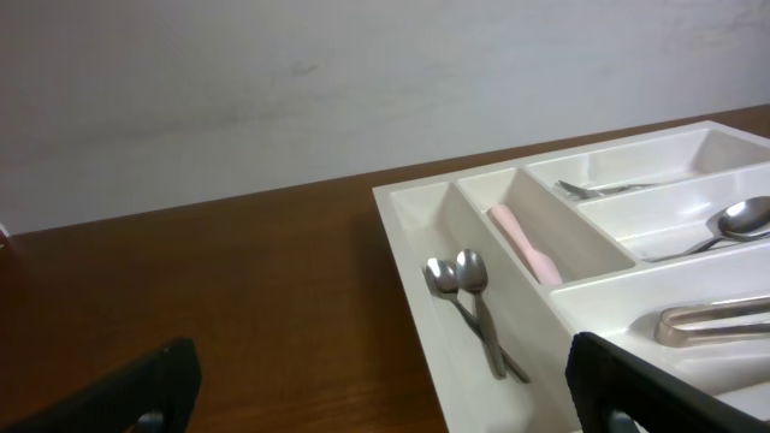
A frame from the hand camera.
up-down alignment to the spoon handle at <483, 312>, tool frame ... down by 14.3 cm
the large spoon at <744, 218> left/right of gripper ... right
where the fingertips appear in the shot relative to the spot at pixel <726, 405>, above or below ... above
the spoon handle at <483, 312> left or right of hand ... right
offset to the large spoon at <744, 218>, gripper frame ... right by 33.6 cm, down by 8.8 cm and forward by 25.5 cm
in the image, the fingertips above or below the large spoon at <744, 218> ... below
